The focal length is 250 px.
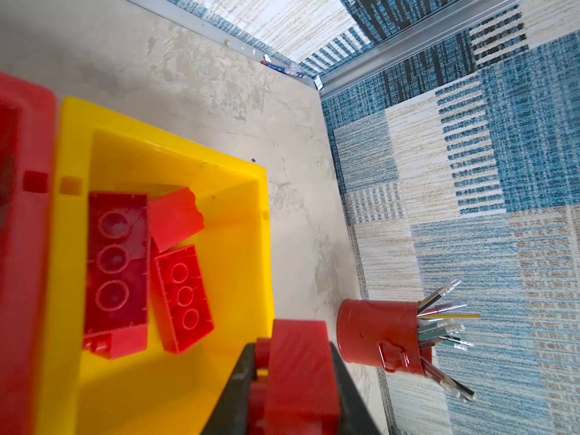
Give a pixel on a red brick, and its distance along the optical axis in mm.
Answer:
(297,350), 82 mm

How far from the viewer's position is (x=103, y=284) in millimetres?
125

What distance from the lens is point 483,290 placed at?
0.442 metres

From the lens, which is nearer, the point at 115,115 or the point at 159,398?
the point at 115,115

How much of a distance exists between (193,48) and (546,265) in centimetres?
55.4

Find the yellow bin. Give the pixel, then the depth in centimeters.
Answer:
(74, 154), 9.7 centimeters

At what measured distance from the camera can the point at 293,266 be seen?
336mm

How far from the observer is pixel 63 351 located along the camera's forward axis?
8.8 cm

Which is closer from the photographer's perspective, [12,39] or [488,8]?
[12,39]

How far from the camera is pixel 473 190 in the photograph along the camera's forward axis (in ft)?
1.399

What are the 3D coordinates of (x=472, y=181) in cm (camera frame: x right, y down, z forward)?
(30.5, -5.8, 42.4)

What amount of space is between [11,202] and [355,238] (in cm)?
53.1

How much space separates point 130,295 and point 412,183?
0.477 metres

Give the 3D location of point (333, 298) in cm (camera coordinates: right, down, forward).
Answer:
(6.8, 11.9, 40.9)

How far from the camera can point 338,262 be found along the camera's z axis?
1.441 feet

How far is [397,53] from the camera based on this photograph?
0.443 m

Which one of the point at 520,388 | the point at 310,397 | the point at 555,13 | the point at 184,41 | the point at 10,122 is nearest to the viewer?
the point at 310,397

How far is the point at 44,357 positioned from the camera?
0.084 meters

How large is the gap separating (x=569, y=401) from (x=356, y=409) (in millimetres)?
570
